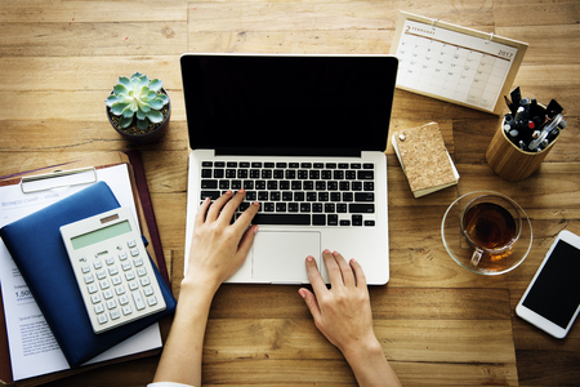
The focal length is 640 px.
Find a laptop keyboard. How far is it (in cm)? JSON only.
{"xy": [297, 191], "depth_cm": 97.7}
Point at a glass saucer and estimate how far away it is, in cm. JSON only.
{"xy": [467, 249], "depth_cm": 98.5}
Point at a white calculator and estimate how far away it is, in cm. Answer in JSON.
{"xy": [112, 268], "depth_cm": 92.4}
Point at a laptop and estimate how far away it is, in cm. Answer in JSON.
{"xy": [294, 155], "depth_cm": 99.1}
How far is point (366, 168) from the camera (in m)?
0.99
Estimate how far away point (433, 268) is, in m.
0.98
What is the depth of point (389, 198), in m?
1.01
